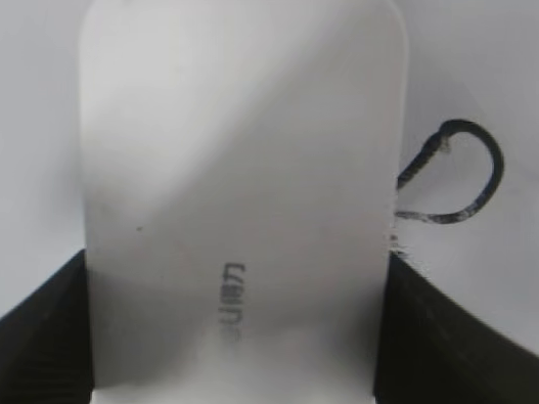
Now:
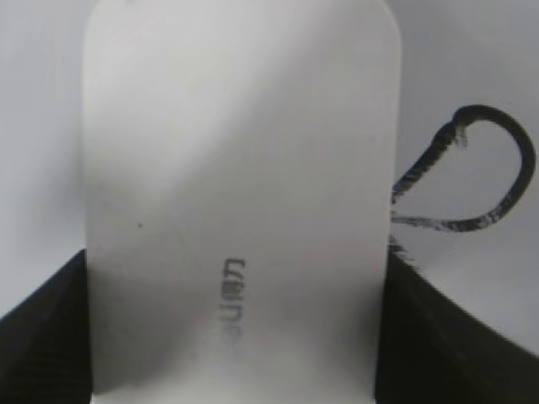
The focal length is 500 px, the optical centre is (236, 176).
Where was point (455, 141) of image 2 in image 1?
[440, 149]
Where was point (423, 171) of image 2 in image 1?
[414, 172]
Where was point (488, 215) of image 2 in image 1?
[465, 210]
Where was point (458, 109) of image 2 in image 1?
[443, 122]
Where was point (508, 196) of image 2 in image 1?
[482, 195]
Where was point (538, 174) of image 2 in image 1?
[506, 177]
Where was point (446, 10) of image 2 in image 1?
[434, 41]
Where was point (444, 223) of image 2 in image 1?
[430, 216]
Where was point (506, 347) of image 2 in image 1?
on the gripper
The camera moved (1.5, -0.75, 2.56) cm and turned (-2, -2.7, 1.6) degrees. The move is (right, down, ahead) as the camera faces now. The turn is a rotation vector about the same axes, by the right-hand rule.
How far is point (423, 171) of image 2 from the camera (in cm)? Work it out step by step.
Match in image 1: (414, 172)
Lens distortion: small
Without the rotation = (414, 172) rotated by (2, 2.7, -1.6) degrees = (441, 149)
Disparity in y = 149 - 171 = -22 px
Pixels from centre = 149 - 176 = -27 px
Depth = (focal length * move down - pixels from centre * move ahead) / disparity = (500 * (-0.75) - (-27) * 2.56) / (-22) = (-375 - (-69.12)) / (-22) = -305.88 / (-22) = 13.9 cm
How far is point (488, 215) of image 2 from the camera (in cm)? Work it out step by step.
Match in image 1: (465, 210)
Lens distortion: small
Without the rotation = (465, 210) rotated by (2, 2.7, -1.6) degrees = (494, 186)
Disparity in y = 186 - 215 = -29 px
Pixels from centre = 186 - 176 = 10 px
Depth = (focal length * move down - pixels from centre * move ahead) / disparity = (500 * (-0.75) - 10 * 2.56) / (-29) = (-375 - 25.6) / (-29) = -400.6 / (-29) = 13.8 cm
